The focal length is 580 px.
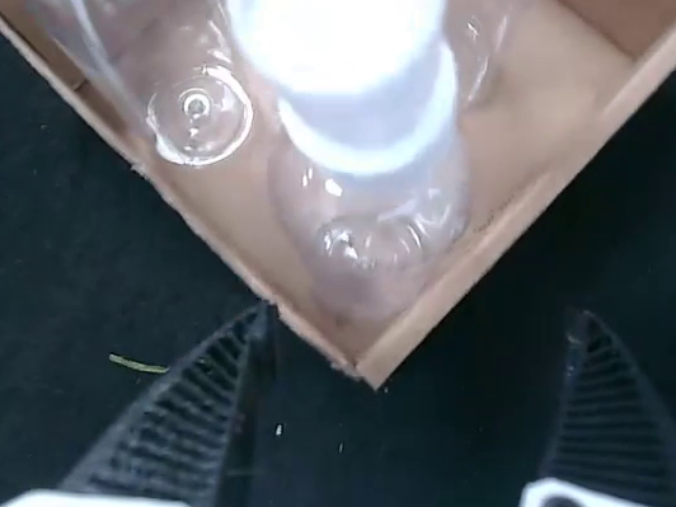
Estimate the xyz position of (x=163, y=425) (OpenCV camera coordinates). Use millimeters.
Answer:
(-28, 28, 95)

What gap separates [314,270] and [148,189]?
0.222ft

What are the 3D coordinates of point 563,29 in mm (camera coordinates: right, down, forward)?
(79, -79, 202)

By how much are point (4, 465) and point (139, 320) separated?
62 mm

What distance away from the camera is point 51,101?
0.214 metres

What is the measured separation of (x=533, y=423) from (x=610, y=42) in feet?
0.435

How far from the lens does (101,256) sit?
201mm

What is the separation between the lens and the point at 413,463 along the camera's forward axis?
0.592ft

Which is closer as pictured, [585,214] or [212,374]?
[212,374]

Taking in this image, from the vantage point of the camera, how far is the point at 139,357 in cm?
19.3

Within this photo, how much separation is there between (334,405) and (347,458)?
1.6cm

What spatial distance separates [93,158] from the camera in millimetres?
208

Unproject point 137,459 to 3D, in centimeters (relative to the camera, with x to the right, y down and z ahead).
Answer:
(-3.0, 3.1, 8.8)

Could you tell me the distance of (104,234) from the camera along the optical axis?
202mm

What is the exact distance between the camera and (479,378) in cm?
18.4

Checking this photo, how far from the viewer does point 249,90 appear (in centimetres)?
20.4

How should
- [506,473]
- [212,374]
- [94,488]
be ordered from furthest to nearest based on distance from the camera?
[506,473]
[212,374]
[94,488]

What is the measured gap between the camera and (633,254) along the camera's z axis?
7.40 inches

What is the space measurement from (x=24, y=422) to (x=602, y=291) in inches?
7.60

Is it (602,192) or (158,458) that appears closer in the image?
(158,458)

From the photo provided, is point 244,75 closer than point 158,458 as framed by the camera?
No

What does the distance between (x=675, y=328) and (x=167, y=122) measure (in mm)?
179

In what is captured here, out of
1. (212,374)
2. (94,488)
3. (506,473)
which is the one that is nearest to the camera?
(94,488)
